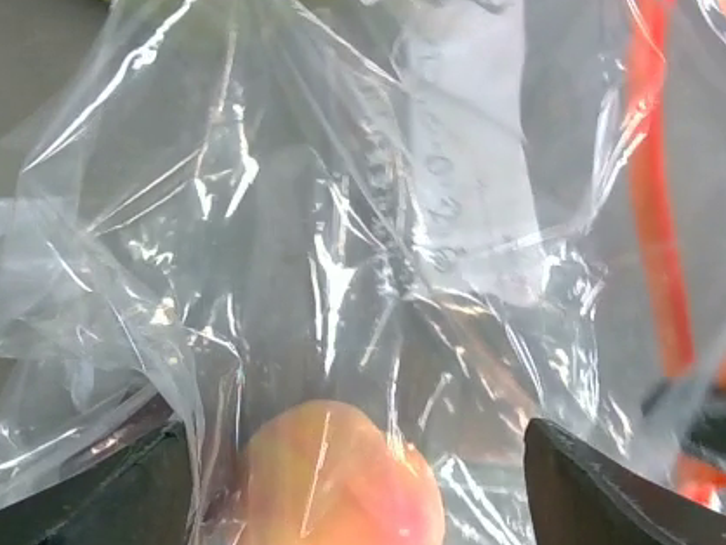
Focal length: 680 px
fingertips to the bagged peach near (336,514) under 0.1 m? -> Yes.
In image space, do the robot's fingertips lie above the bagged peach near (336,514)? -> Yes.
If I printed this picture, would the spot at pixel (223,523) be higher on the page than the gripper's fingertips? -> No.
